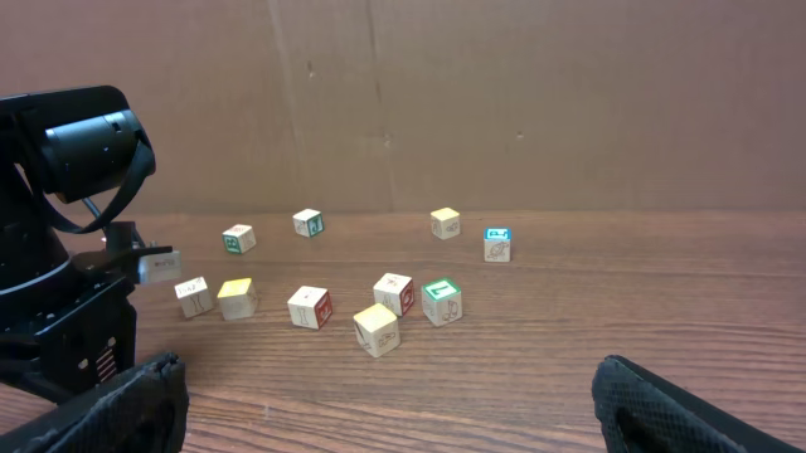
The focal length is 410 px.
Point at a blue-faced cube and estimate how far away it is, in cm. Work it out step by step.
Pixel: (496, 234)
Edges: (497, 228), (497, 261)
Apparent size = 261 - 228 = 33 px
Actual size ≈ 3.9 cm
Depth = focal length · actual size / apparent size = 410 · 3.9 / 33 = 48.5 cm
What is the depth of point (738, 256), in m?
0.446
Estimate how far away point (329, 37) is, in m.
0.570
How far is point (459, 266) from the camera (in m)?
0.486
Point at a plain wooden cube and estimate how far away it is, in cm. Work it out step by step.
Pixel: (373, 321)
Edges: (366, 310), (389, 350)
Apparent size = √((389 - 366)² + (350 - 310)²) = 46 px
Actual size ≈ 4.1 cm
Depth = focal length · actual size / apparent size = 410 · 4.1 / 46 = 36.5 cm
